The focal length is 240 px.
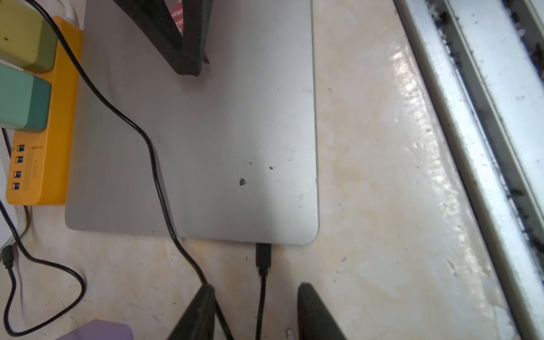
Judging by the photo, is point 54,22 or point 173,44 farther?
point 54,22

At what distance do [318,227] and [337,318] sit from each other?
49mm

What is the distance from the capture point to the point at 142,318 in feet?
0.57

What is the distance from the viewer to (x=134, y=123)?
0.561ft

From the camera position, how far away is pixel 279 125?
0.473 feet

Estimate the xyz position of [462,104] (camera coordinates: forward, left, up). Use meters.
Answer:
(0.132, -0.098, 0.032)

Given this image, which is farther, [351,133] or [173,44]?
[351,133]

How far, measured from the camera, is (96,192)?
18.0 cm

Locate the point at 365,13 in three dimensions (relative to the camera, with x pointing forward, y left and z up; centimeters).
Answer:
(14.8, -5.6, 9.0)

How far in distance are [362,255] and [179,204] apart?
0.382 feet

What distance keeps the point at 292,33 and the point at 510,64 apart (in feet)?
0.37

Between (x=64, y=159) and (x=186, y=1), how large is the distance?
0.586ft

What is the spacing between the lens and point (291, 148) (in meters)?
0.14

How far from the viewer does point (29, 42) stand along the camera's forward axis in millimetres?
169

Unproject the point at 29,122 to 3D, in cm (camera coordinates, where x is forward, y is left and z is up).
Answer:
(17.0, 19.0, 3.5)

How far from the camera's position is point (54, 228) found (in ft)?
0.68

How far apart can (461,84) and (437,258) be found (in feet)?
0.28

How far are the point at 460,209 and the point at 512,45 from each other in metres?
0.08

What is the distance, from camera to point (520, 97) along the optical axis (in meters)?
0.12

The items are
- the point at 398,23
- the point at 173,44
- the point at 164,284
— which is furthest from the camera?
the point at 164,284

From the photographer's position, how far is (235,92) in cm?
15.3

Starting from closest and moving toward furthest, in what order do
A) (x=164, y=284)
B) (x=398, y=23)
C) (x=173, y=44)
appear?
(x=173, y=44) < (x=398, y=23) < (x=164, y=284)

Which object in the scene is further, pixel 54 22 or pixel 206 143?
pixel 54 22
